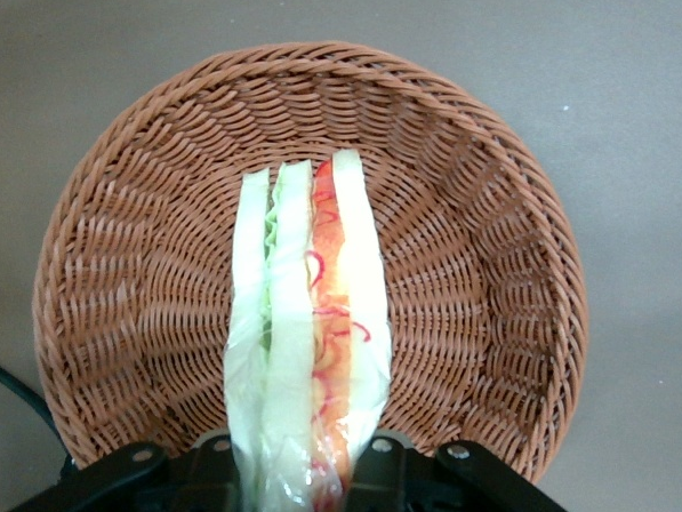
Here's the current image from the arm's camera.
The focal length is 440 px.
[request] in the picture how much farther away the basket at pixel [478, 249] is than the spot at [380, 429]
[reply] approximately 13.6 centimetres
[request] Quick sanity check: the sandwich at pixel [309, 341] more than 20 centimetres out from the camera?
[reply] no
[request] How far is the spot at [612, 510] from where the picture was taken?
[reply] approximately 27.8 centimetres
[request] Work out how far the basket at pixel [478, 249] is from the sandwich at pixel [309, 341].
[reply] approximately 16.4 centimetres
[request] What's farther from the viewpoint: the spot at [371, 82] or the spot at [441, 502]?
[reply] the spot at [371, 82]
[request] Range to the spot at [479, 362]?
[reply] approximately 26.5 centimetres
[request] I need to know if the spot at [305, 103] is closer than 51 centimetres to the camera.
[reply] yes
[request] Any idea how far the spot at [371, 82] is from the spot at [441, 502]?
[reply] approximately 19.0 centimetres
